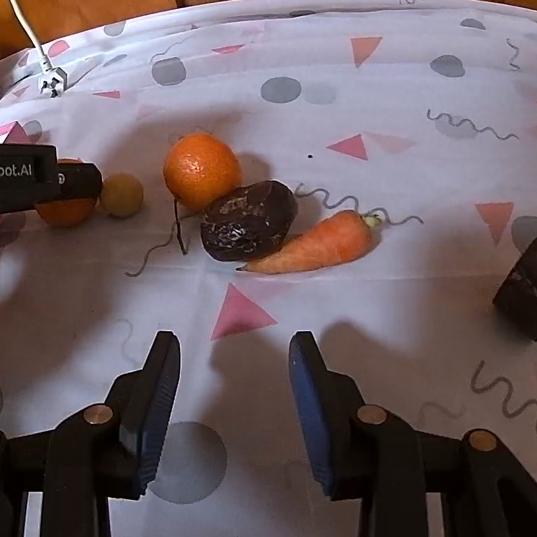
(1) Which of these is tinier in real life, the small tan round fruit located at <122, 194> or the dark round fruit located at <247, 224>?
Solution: small tan round fruit
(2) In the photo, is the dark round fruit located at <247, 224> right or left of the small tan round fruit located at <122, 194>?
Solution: right
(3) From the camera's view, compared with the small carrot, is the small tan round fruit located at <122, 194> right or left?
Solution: left
